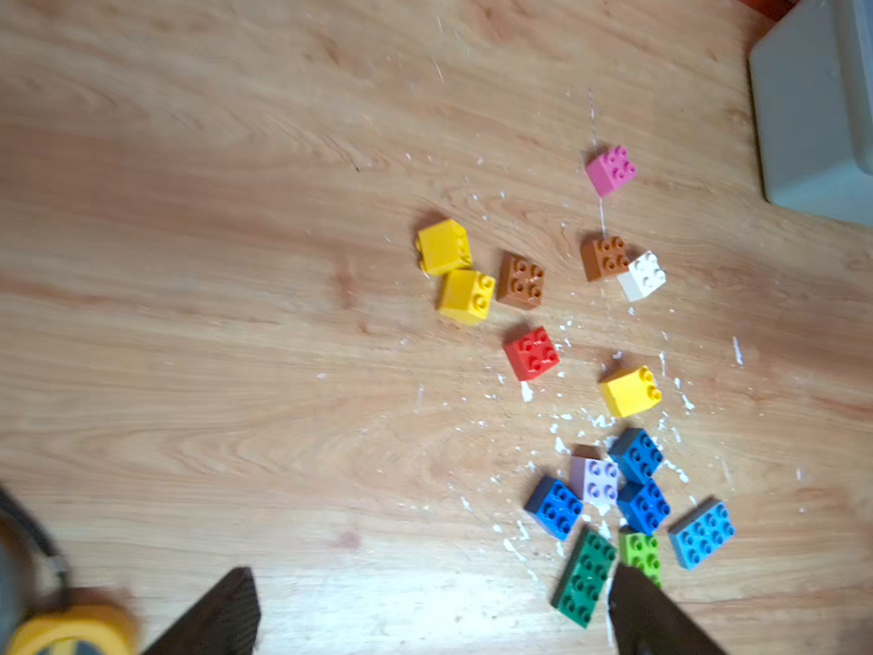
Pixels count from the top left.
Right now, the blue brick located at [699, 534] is 378 millimetres from the gripper tips.
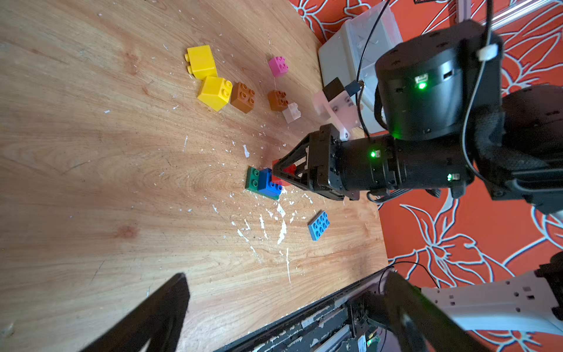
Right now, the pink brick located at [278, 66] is 400 millimetres from the gripper tips.
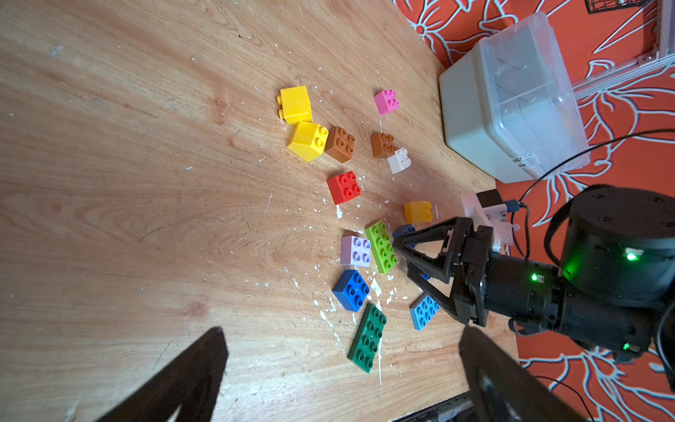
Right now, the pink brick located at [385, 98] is 372 millimetres from the gripper tips.
